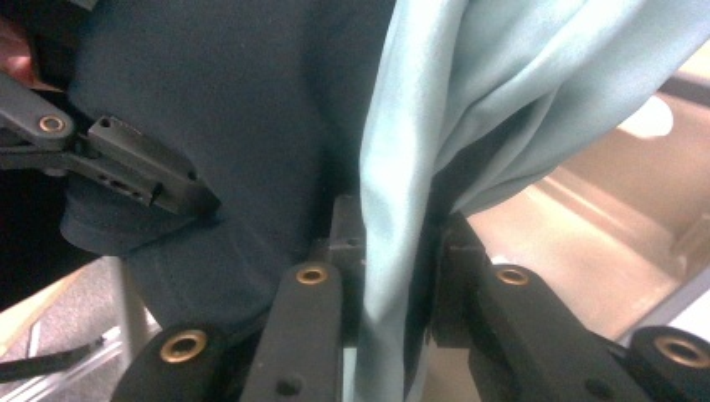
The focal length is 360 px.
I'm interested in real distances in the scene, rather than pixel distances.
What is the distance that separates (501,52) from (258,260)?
0.287 feet

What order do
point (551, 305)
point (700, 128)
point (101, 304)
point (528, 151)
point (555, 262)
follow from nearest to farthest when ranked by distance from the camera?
point (551, 305) < point (528, 151) < point (700, 128) < point (555, 262) < point (101, 304)

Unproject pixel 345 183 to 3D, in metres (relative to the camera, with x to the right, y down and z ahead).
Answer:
(-0.002, -0.005, 0.101)

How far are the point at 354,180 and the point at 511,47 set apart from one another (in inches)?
1.97

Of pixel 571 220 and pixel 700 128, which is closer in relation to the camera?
pixel 700 128

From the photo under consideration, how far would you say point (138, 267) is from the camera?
13.5cm

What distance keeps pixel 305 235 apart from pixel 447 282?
4.3cm

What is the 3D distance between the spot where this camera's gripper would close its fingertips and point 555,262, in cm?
14.3

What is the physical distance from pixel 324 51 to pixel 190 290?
92 mm

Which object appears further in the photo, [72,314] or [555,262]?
[72,314]

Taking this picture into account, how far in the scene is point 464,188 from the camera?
88 mm

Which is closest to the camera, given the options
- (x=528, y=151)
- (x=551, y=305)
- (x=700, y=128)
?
(x=551, y=305)

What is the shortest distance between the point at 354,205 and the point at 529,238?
0.166m

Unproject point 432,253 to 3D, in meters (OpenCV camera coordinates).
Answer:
(0.018, 0.012, 0.084)

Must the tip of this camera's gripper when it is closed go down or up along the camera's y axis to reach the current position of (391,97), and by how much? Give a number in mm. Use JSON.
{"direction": "up", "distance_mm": 27}

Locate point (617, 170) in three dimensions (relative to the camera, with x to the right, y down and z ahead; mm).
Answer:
(151, -18, 206)

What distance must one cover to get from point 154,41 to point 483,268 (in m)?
0.106

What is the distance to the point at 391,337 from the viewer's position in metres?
0.067

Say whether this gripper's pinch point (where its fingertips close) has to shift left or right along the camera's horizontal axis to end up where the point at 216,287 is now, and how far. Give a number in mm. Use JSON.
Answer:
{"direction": "left", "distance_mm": 55}

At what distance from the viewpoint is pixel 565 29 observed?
2.43 inches

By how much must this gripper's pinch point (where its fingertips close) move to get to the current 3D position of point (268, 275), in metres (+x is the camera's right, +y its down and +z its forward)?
(-0.036, 0.015, 0.002)

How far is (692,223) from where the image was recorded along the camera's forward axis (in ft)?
0.603

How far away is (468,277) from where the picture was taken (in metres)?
0.076

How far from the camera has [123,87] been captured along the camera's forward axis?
0.107 meters

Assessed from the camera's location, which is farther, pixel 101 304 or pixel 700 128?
pixel 101 304

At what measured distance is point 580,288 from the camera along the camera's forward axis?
19.3cm

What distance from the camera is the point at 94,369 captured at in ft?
3.268
